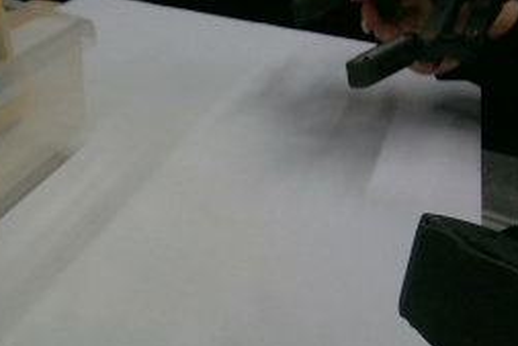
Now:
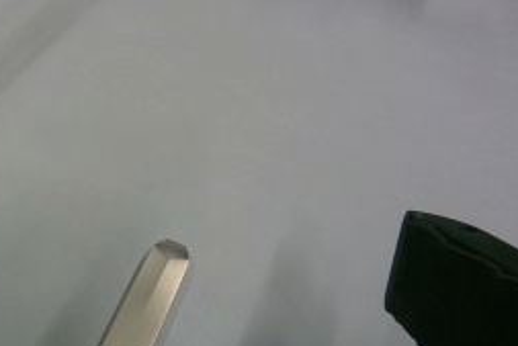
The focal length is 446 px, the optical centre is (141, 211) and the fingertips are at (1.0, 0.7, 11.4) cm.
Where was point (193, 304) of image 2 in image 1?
out of view
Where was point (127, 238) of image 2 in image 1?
out of view
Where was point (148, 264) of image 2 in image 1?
out of view
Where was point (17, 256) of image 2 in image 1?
out of view
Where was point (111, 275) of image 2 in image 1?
out of view
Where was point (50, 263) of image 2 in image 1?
out of view
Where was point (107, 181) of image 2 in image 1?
[137, 322]
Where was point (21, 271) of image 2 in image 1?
out of view
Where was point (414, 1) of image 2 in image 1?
[364, 179]
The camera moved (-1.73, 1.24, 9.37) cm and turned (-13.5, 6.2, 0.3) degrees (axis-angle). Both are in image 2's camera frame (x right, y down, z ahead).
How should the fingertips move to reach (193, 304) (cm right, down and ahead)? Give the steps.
In image 1: out of view, so can't triangulate
Depth by eye ≈ 12.7 cm
Right of the camera = (x − centre x) × depth / focal length = (193 − 141) × 12.7 / 446 = 1.5 cm
Down from the camera = (y − centre y) × depth / focal length = (304 − 211) × 12.7 / 446 = 2.6 cm
Offset = (right, down, depth) − fingertips = (1.5, 2.6, 12.7) − (1.0, 0.7, 11.4) = (0.5, 1.9, 1.3) cm
Between the fingers? no
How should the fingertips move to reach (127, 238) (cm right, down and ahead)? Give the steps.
In image 1: out of view, so can't triangulate
Depth by eye ≈ 13.7 cm
Right of the camera = (x − centre x) × depth / focal length = (127 − 141) × 13.7 / 446 = -0.4 cm
Down from the camera = (y − centre y) × depth / focal length = (238 − 211) × 13.7 / 446 = 0.8 cm
Offset = (right, down, depth) − fingertips = (-0.4, 0.8, 13.7) − (1.0, 0.7, 11.4) = (-1.4, 0.1, 2.3) cm
Between the fingers? no
